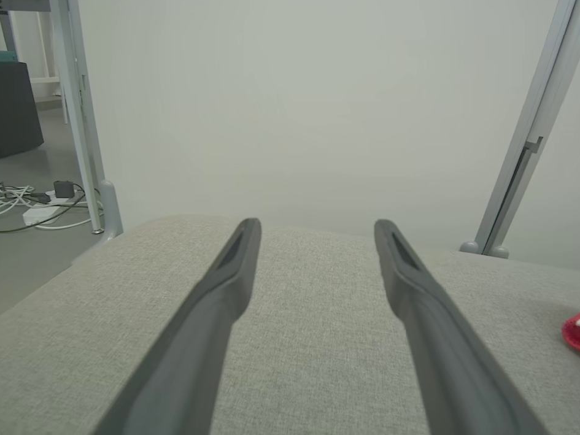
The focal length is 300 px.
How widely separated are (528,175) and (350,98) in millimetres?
416

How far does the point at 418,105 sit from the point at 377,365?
0.528m

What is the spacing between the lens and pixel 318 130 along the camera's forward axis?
0.660m

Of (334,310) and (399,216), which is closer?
(334,310)

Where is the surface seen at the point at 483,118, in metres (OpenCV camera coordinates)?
(0.391, -0.201, 0.555)

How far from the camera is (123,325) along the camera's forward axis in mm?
273

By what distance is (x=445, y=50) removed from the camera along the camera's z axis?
0.525m

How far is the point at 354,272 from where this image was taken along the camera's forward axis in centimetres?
34.6

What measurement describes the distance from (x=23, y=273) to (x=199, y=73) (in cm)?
76.5

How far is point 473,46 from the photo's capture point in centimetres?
50.9

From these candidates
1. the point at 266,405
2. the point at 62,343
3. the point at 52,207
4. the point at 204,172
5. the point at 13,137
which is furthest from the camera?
the point at 13,137

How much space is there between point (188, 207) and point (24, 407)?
0.658 m

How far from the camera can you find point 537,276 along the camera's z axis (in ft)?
1.163

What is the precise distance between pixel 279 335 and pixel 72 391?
14.7 cm

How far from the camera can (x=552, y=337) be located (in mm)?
252

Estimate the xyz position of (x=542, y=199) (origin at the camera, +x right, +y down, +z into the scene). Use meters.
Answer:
(0.552, -0.038, 0.588)

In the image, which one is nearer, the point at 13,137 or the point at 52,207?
the point at 52,207

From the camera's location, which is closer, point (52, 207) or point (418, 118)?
point (418, 118)

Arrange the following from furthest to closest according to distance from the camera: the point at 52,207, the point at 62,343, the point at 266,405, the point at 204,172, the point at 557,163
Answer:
the point at 52,207 → the point at 204,172 → the point at 557,163 → the point at 62,343 → the point at 266,405

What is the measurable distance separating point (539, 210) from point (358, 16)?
0.565 metres

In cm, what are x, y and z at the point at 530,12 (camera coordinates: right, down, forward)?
(42.7, -36.8, 46.1)

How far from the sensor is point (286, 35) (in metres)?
0.594

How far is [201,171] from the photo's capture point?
784mm
